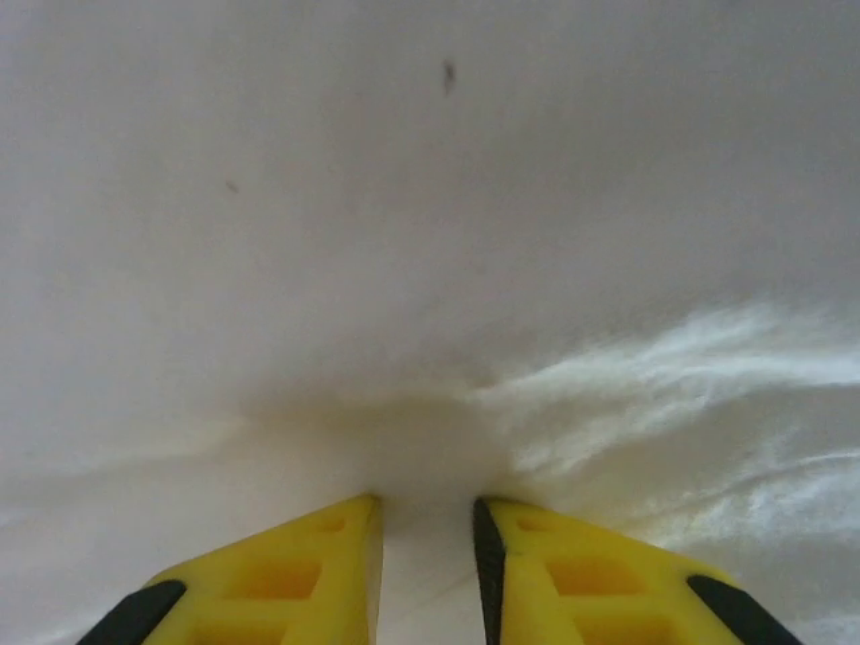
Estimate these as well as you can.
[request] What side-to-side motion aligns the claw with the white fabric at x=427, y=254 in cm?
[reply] 0.1 cm left
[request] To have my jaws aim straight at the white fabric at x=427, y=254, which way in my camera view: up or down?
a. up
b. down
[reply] a.
